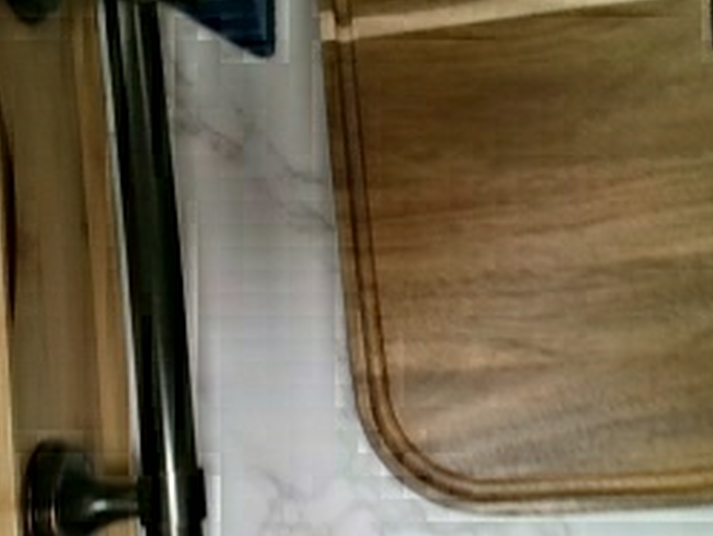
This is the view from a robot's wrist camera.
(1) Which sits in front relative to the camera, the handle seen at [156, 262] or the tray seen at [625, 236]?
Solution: handle
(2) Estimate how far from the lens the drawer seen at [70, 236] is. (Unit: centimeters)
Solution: 38.3
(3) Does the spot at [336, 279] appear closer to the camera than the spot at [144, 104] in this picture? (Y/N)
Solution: N
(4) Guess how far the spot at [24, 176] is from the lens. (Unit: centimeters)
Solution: 34.1
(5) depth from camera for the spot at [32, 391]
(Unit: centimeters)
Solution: 32.5
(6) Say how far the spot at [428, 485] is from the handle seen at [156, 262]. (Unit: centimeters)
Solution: 15.6
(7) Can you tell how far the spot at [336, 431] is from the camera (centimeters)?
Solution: 41.1
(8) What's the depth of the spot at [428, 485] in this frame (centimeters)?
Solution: 39.0
